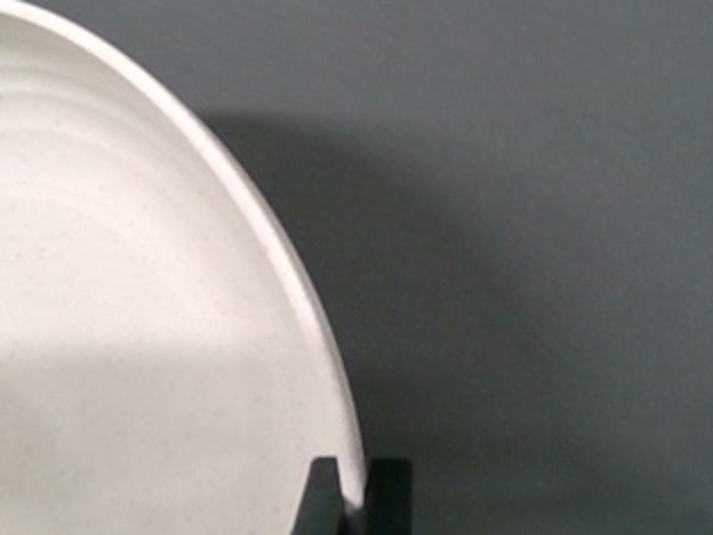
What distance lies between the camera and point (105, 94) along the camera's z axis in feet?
0.569

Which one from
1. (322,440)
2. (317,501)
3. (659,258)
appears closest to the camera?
(317,501)

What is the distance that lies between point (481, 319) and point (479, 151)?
4.5cm

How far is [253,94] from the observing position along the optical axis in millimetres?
243

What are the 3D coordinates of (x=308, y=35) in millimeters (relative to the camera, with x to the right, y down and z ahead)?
(-13, -63, 237)

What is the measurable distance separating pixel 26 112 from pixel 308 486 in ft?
0.317

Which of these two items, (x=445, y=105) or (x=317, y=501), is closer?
(x=317, y=501)

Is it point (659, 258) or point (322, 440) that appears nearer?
point (322, 440)

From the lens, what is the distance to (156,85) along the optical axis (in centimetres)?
14.5

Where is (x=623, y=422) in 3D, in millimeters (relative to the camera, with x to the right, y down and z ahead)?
(70, 41, 232)

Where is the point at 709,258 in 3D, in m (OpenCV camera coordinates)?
(0.090, -0.002, 0.221)

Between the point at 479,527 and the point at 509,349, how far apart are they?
51mm

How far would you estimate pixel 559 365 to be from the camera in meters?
0.234

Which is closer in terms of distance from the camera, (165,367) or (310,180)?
(165,367)

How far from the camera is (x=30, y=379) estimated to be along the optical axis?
0.679ft

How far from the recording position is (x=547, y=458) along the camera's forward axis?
0.238 m

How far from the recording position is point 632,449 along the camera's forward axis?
0.764ft

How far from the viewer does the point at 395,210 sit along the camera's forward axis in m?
0.238

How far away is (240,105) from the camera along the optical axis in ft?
0.801

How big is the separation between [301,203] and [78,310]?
71mm

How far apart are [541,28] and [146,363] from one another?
0.127 meters

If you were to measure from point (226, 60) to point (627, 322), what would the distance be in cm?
12.9

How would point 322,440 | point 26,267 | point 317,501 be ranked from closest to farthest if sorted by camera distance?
point 317,501 < point 322,440 < point 26,267
